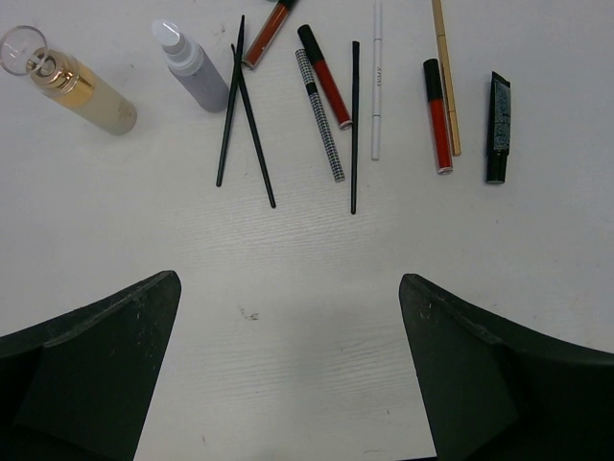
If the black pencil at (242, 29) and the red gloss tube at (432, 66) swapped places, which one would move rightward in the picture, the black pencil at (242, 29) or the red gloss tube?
the black pencil
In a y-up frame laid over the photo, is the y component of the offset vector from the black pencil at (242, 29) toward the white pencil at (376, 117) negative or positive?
negative
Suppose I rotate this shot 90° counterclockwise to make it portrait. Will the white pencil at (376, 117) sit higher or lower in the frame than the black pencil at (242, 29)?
higher
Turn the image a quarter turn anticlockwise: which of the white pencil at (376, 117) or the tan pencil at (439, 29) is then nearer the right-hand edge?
the white pencil
